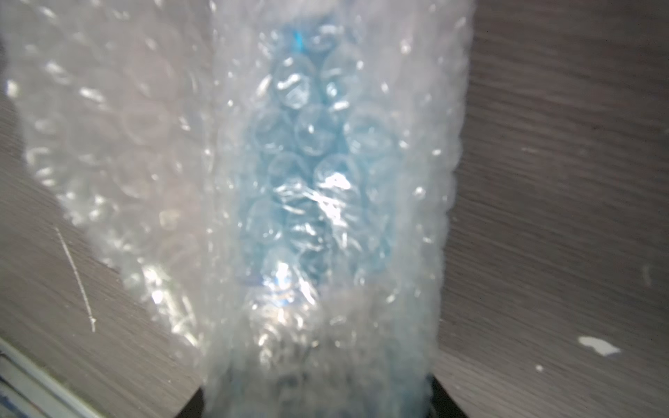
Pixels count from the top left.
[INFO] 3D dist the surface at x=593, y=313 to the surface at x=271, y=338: 0.123 m
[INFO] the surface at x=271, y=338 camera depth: 0.060 m
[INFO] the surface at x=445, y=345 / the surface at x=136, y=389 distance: 0.224 m
